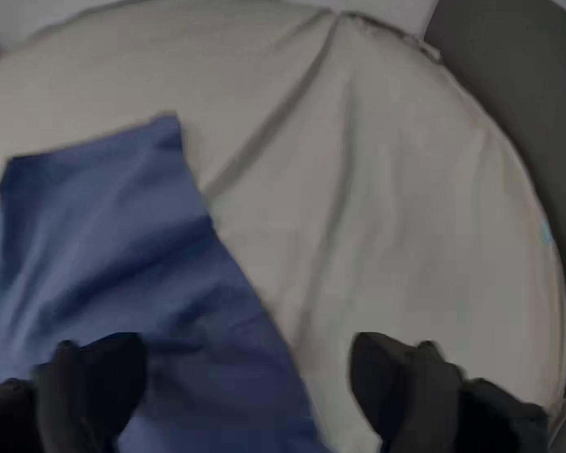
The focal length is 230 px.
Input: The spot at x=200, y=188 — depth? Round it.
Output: The camera is 5 inches from the spot at x=200, y=188.
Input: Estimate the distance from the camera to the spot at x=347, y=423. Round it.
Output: That's 3 inches.
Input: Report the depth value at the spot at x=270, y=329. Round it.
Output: Close to 4 inches.
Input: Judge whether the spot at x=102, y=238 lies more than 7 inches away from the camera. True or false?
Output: false
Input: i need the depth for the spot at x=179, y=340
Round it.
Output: 3 inches from the camera.
